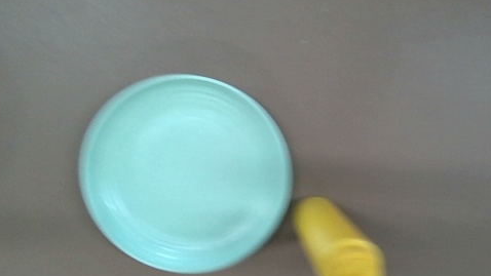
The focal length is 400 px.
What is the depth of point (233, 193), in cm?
41.8
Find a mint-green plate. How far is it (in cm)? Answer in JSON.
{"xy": [187, 178], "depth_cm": 40.9}
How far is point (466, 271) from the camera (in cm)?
48.2
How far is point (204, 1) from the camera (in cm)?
37.9
